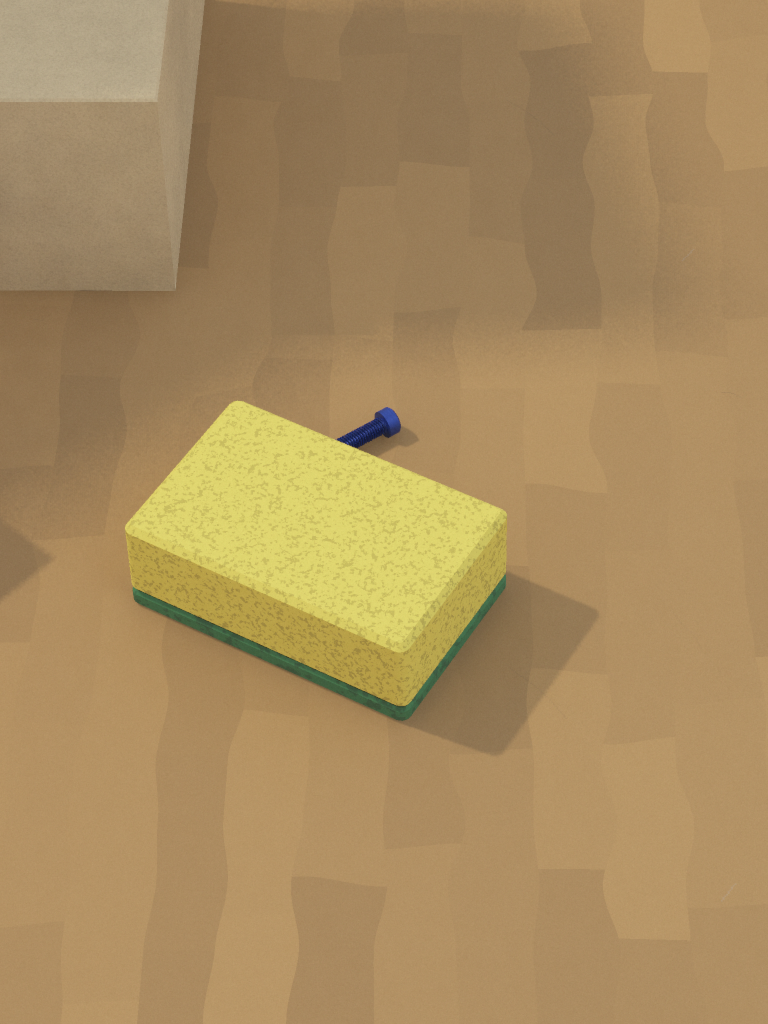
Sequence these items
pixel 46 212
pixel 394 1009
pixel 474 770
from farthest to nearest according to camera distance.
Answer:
1. pixel 46 212
2. pixel 474 770
3. pixel 394 1009

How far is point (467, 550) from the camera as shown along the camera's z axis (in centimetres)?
90.4

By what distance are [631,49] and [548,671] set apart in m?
0.30

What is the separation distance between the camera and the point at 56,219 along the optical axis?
3.310ft

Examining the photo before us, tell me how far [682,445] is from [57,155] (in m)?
0.23

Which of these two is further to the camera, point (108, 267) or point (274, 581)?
point (108, 267)

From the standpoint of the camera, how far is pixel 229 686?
36.05 inches

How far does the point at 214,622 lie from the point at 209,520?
0.03 m

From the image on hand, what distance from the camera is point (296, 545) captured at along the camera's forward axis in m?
0.91

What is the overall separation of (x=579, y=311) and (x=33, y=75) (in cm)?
19.9

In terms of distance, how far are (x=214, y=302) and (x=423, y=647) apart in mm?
190

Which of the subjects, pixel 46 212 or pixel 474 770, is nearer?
pixel 474 770

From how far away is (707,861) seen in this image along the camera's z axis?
86.9 centimetres

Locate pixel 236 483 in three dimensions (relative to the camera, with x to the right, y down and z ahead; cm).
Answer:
(-4.5, -0.9, 92.4)

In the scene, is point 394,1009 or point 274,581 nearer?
point 394,1009

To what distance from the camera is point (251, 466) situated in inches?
36.57

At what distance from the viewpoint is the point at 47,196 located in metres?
1.00

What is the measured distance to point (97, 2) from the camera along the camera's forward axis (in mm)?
1004

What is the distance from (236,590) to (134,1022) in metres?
0.14

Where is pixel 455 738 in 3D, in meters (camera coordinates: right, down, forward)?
(0.021, 0.068, 0.901)

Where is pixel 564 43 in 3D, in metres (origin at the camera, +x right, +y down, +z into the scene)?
(0.067, -0.174, 1.119)

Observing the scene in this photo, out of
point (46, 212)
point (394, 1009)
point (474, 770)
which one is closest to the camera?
point (394, 1009)

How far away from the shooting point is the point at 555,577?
37.12 inches
